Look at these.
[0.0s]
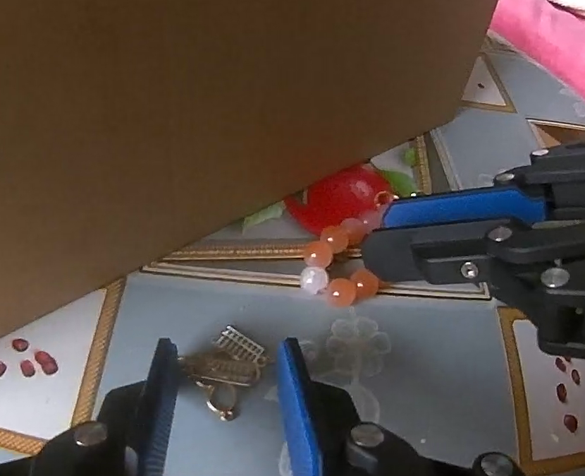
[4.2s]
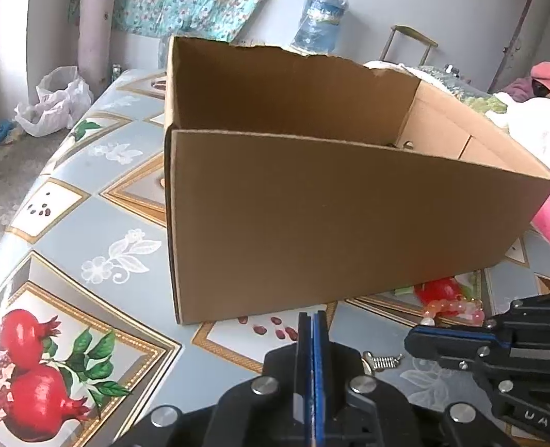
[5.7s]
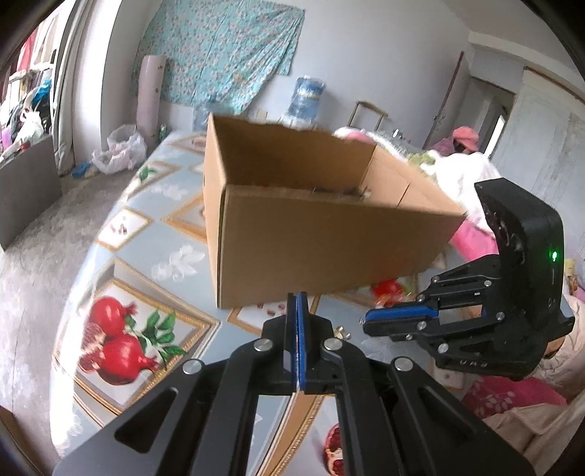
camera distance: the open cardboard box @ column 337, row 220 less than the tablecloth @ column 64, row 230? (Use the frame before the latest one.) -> yes
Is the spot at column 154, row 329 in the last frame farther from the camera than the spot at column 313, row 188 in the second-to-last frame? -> yes
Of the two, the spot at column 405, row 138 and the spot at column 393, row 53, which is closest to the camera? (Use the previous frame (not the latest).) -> spot at column 405, row 138
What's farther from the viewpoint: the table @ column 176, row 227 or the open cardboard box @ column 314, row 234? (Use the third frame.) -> table
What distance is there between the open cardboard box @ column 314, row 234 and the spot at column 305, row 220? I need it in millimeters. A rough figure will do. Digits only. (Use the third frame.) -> 17
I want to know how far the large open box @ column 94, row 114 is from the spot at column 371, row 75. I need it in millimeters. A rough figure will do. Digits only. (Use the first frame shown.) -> 102
